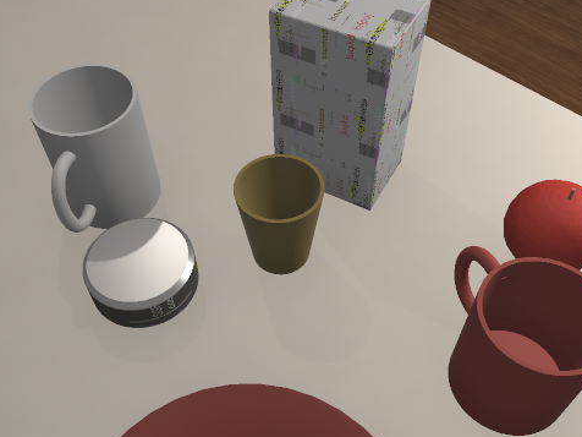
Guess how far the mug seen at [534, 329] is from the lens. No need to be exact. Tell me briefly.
Somewhere near 463 mm.
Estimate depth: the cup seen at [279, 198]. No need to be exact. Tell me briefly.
Looks like 516 mm.
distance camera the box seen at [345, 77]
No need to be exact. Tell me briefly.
Roughly 463 mm from the viewpoint.
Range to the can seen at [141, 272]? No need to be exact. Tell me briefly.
Its depth is about 475 mm.
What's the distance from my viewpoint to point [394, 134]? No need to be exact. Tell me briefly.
It's 523 mm away.
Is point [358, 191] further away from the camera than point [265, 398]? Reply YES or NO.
YES
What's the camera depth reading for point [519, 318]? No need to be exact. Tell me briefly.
I'd say 462 mm.
